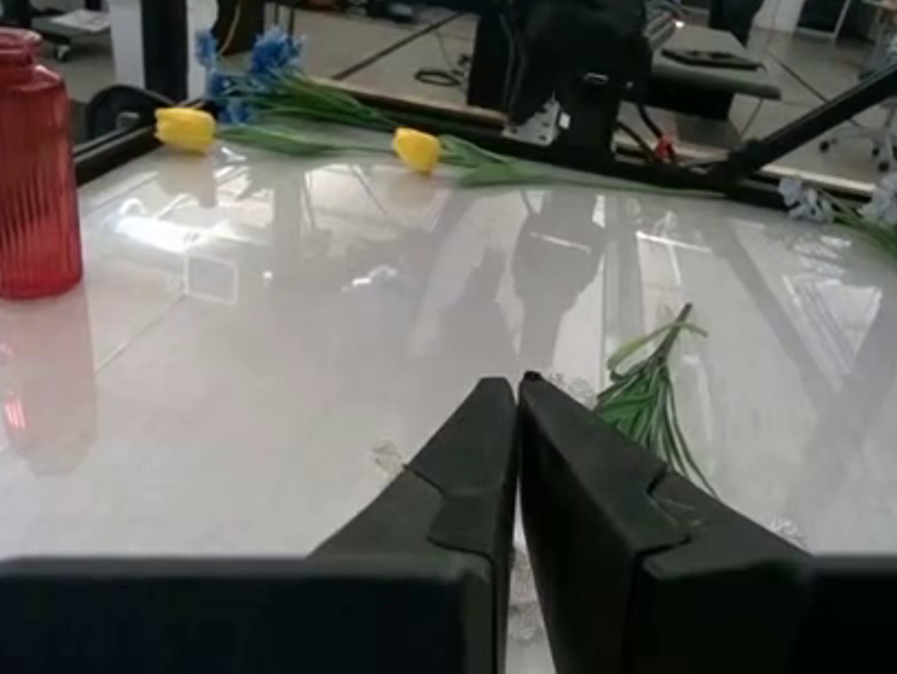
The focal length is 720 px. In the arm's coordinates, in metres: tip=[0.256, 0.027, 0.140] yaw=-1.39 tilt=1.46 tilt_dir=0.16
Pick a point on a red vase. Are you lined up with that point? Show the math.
Red vase: pixel (7, 96)
Spot straight below the gripper: below the picture
Gap right in the picture ~ -0.221 m
Gap up in the picture ~ 0.254 m
Picture right, in the arm's axes = (cos(yaw), sin(yaw)) = (cos(-1.39), sin(-1.39)) = (0.180, -0.984)
Picture up, in the arm's axes = (-sin(yaw), cos(yaw)) = (0.984, 0.180)
Move = gap right * picture right + gap up * picture up = -0.221 * (0.180, -0.984) + 0.254 * (0.984, 0.180) = (0.210, 0.263) m
Target = tip + move = (0.256, 0.027) + (0.210, 0.263) = (0.466, 0.290) m
Distance to move = sqrt(0.210**2 + 0.263**2) = 0.337 m
Lined up (within 0.02 m)? 0.337 >= 0.02, so no
